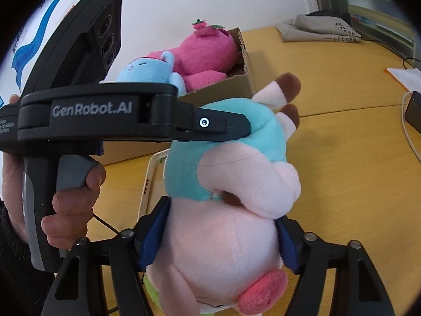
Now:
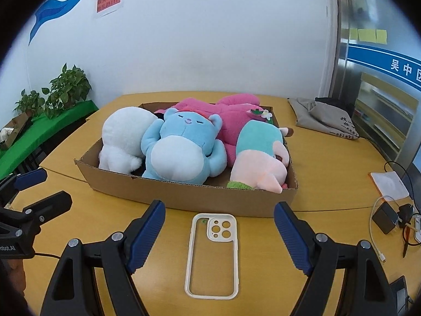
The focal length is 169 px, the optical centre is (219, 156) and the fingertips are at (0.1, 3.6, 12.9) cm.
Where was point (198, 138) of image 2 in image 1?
[143, 77]
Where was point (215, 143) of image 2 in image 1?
[169, 77]
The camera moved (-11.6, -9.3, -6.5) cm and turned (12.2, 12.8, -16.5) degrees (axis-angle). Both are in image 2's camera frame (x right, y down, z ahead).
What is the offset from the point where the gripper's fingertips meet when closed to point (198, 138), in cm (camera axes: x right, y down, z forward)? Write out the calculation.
In image 1: (143, 77)
Lens distortion: too large to triangulate
Depth ≈ 31.8 cm
Right of the camera = (x − centre x) × depth ÷ focal length = (198 − 219) × 31.8 ÷ 169 = -4.0 cm
Down from the camera = (y − centre y) × depth ÷ focal length = (138 − 156) × 31.8 ÷ 169 = -3.4 cm
From the fingertips = (right, down, depth) − fingertips = (-4.0, -3.4, 31.8) − (0.1, 3.6, 12.9) = (-4.1, -7.0, 18.9) cm
Would closing now pinch that exact spot? no
